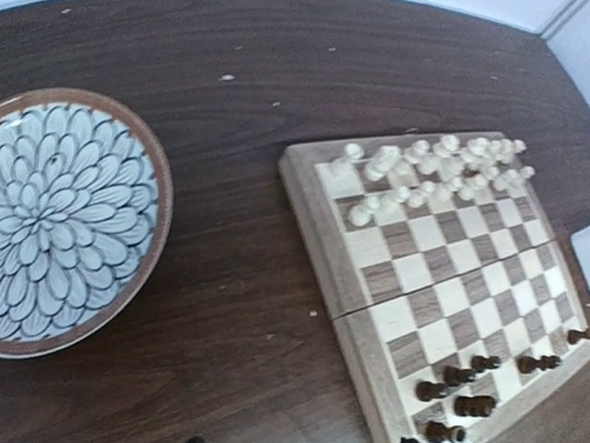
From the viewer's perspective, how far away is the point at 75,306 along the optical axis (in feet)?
0.754

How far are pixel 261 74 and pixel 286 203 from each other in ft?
0.488

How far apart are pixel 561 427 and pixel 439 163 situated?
31.4 centimetres

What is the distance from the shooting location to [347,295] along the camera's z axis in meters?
0.279

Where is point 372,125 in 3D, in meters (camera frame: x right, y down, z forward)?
(0.079, -0.100, 0.394)

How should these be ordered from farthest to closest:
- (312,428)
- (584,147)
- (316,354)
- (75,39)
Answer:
(584,147) → (75,39) → (316,354) → (312,428)

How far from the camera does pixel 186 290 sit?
27.2 cm

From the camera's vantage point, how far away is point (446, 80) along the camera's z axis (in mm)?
479

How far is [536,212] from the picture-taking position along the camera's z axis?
38.9cm

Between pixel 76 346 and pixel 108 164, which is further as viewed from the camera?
pixel 108 164

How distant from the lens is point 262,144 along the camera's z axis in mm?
344

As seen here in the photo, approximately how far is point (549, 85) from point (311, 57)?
49.5 cm

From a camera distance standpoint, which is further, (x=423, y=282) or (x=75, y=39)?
(x=75, y=39)

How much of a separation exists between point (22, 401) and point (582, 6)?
3.670 ft

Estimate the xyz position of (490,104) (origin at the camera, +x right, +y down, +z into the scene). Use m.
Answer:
(0.271, -0.168, 0.490)

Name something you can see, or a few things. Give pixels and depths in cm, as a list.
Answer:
- round petal-patterned plate (39, 220): 25.1 cm

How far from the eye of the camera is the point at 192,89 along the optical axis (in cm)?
34.9

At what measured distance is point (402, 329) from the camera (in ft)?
0.921
